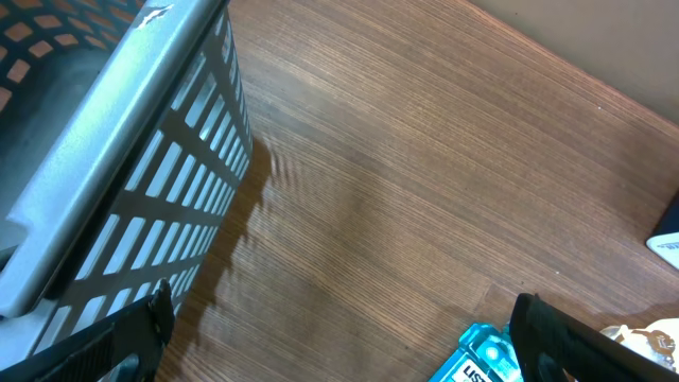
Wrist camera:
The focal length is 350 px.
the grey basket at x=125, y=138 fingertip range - 2.9 in
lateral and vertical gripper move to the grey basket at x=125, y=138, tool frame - left by 2.1 in, then up by 1.8 in
